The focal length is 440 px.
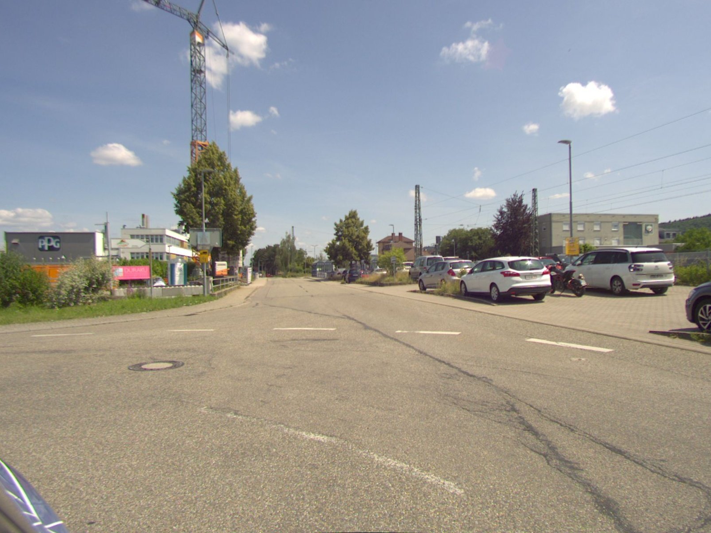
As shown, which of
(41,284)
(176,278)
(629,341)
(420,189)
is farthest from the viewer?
(420,189)

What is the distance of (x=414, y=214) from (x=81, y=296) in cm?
3993

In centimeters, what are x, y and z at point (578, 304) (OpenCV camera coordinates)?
(700, 114, 1367)

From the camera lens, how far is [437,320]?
38.3 ft

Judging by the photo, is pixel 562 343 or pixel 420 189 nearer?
pixel 562 343

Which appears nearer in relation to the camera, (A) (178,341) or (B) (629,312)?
(A) (178,341)

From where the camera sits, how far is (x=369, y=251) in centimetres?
6132

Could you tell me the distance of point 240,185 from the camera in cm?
3701

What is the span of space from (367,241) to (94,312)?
164 ft

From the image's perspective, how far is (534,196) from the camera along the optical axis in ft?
185

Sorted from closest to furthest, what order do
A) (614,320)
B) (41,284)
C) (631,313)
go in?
(614,320) → (631,313) → (41,284)

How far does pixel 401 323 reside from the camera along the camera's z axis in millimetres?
11554

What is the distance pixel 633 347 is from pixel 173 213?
33.8 metres

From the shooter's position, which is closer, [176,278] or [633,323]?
[633,323]

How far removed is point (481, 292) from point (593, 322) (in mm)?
6149

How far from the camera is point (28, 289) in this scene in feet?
61.7

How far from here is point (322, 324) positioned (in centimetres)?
1188

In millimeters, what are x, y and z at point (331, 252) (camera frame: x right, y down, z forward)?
(-3201, -1865, 60777)

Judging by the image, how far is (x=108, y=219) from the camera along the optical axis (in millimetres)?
22391

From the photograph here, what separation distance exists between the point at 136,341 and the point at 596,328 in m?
9.57

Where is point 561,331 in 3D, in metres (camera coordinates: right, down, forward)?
(4.21, 1.29, 8.95)

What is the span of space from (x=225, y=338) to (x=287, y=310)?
7521 mm

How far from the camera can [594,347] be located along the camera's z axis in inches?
289
